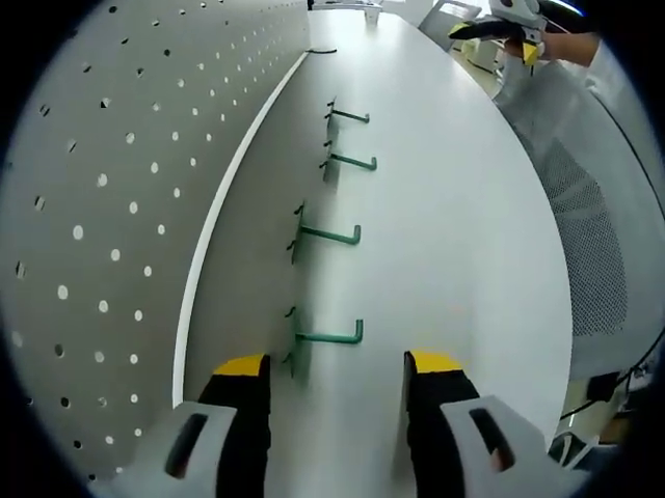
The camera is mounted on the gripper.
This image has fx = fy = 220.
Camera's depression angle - 68°
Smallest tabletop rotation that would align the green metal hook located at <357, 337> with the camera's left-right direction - 1°
